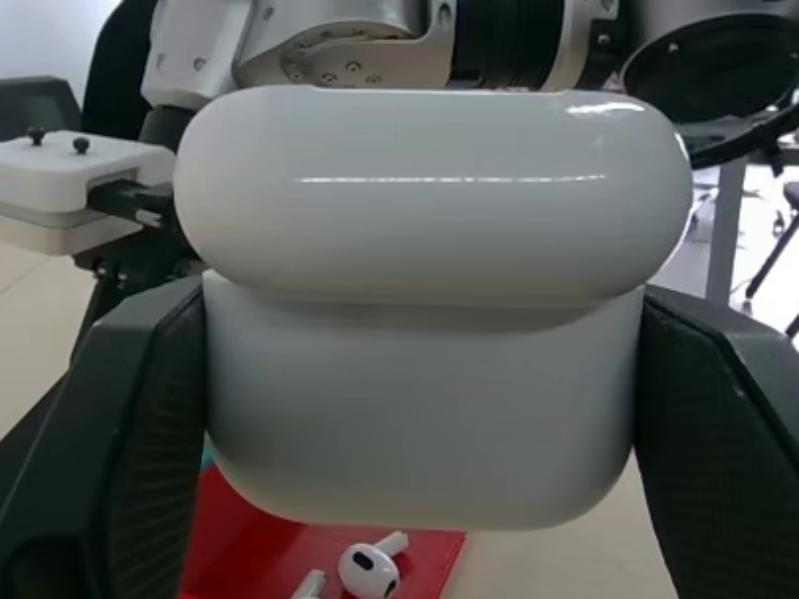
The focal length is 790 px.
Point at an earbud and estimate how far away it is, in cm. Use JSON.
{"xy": [366, 568], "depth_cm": 27.9}
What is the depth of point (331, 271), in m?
0.080
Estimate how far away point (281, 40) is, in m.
0.275
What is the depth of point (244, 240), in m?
0.080
